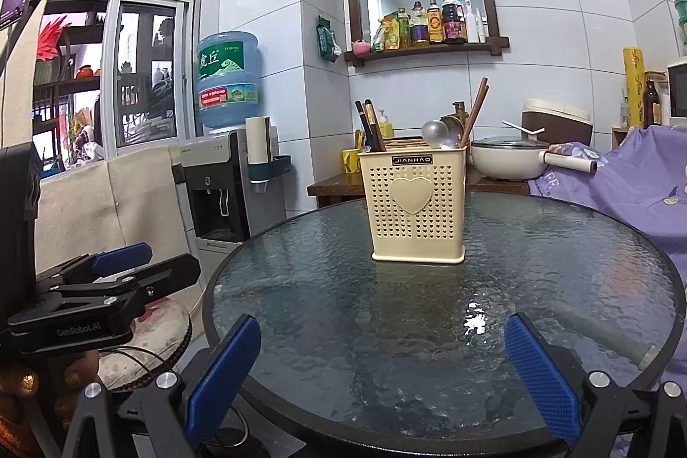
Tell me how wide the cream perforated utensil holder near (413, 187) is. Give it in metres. Around 0.134 metres, I'd say.
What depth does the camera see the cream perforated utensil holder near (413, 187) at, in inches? About 15.7 inches.
